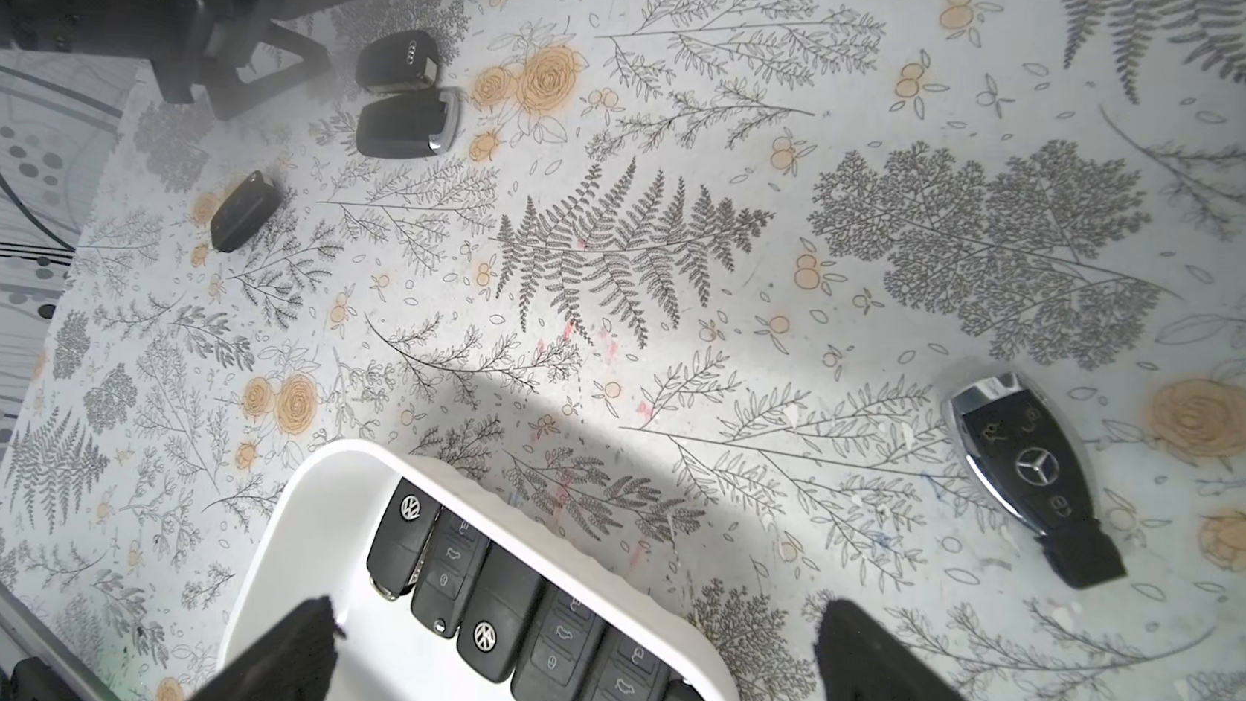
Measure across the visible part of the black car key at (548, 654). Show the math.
Real size ~ 3.2 cm
Edge pixels: (523, 644), (586, 671)
Size in the image = sqrt((586 - 523)**2 + (671 - 644)**2) = 69 px
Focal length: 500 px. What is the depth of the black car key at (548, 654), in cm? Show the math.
Distance from the camera = focal length * real size / size in the image = 500 * 3.2 / 69 = 23.2 cm
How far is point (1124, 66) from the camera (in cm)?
20.8
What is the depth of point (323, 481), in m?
0.261
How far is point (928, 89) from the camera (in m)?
0.234
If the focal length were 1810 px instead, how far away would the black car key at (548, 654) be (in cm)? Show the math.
Distance from the camera = focal length * real size / size in the image = 1810 * 3.2 / 69 = 83.9 cm
